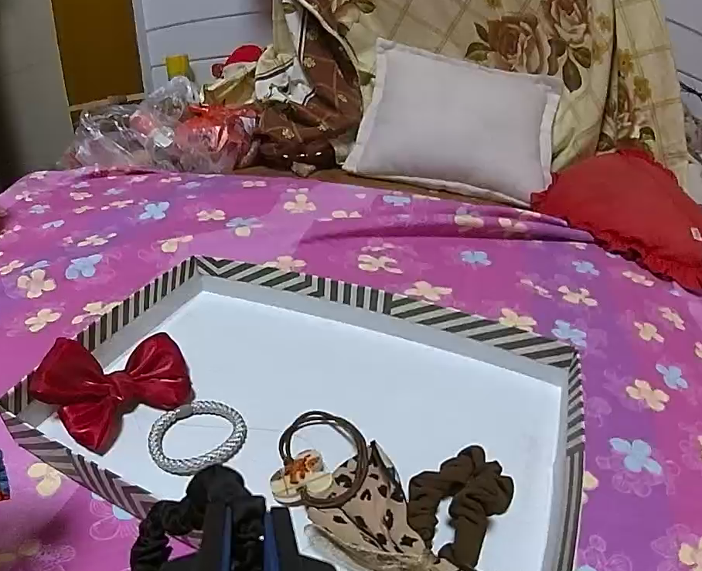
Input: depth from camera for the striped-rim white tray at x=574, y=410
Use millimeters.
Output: The depth is 263 mm.
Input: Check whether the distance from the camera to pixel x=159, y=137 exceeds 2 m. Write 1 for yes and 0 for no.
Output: 0
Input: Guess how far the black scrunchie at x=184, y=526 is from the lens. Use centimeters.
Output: Close to 11.8 cm.
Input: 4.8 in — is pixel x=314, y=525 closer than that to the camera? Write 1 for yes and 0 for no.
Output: 0
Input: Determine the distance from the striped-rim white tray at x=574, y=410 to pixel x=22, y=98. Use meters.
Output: Around 1.888 m.
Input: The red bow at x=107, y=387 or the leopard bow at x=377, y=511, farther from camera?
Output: That would be the red bow.
